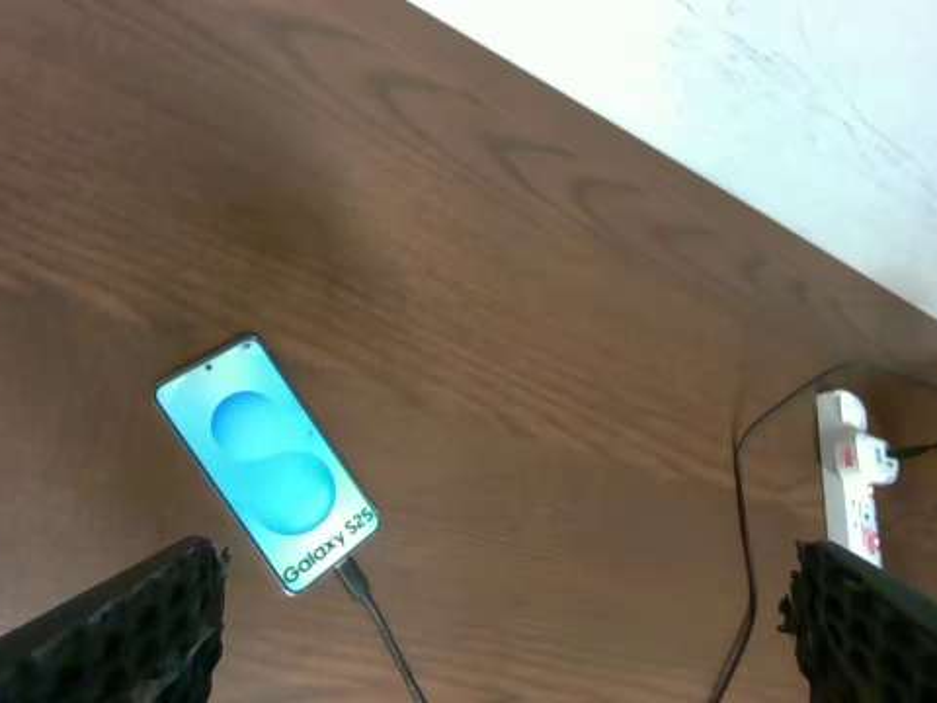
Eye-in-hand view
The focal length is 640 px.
<question>width of the phone more than 0.1 m?
a: No b: Yes</question>
<answer>a</answer>
<question>Is the phone positioned on the right or on the left of the white adapter, as seen in the image?
a: left b: right</question>
<answer>a</answer>
<question>If the phone were pushed to the white adapter, would it move closer to the viewer or farther from the viewer?
a: farther b: closer</question>
<answer>a</answer>
